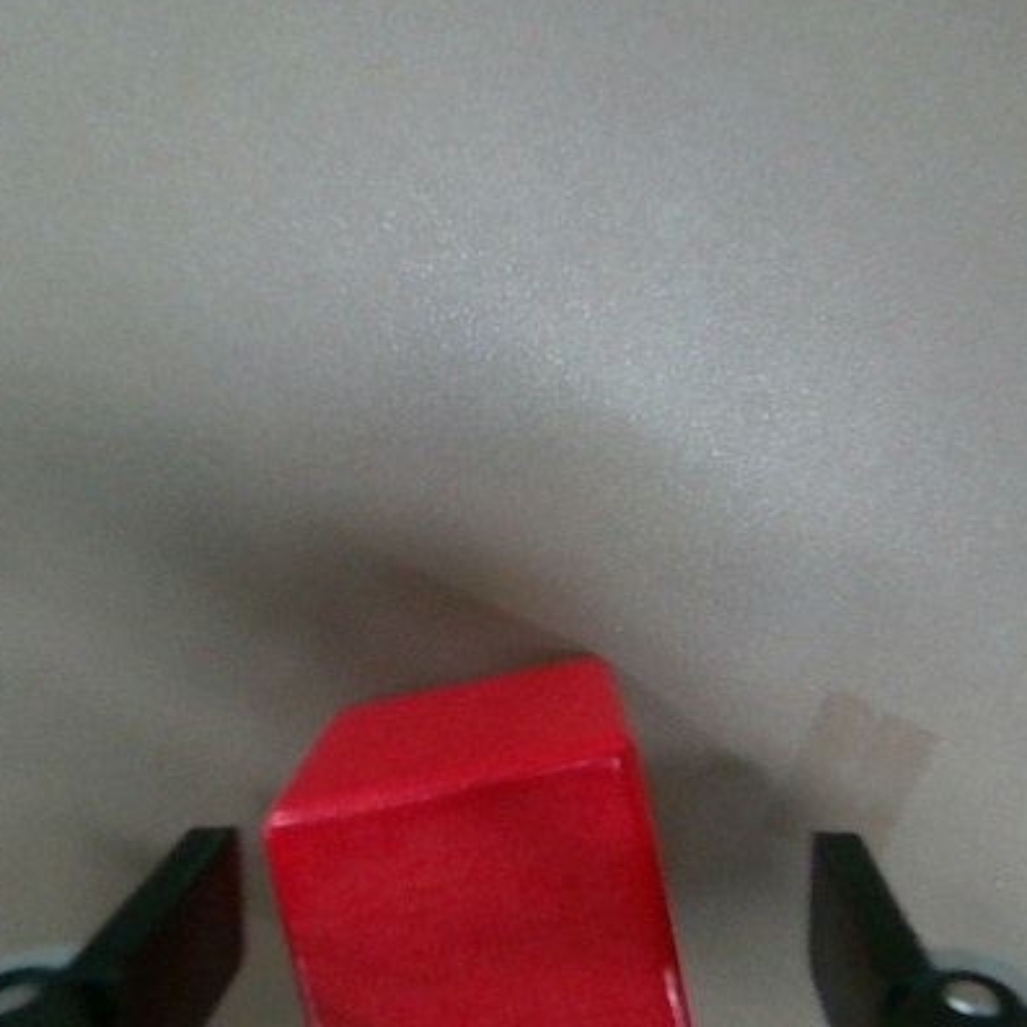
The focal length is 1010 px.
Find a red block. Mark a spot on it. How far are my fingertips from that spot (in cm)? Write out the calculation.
Where the fingertips would meet: pixel (527, 858), depth ≈ 16.4 cm
Red block: pixel (459, 836), depth ≈ 12.3 cm
Forward = object depth − fingertip depth = 12.3 − 16.4 = -4.1 cm
Right of the fingertips ≈ -0.6 cm
Down from the fingertips ≈ -1.8 cm
Distance = √(forward² + right² + down²) = √((-4.1)² + (-0.6)² + (-1.8)²) = 4.5 cm
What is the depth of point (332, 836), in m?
0.122
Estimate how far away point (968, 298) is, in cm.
16.9
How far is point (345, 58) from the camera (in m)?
0.159
